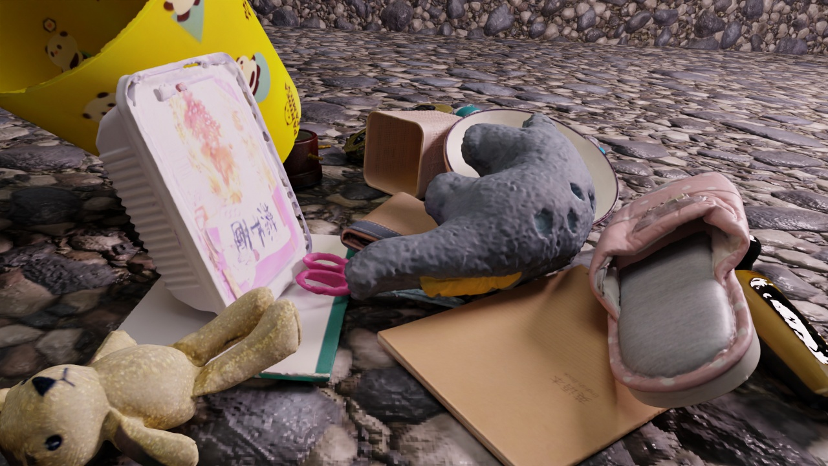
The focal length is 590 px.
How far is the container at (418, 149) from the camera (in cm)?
70.2
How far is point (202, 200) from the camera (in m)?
0.391
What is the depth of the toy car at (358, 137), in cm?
79.8
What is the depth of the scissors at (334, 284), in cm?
45.3
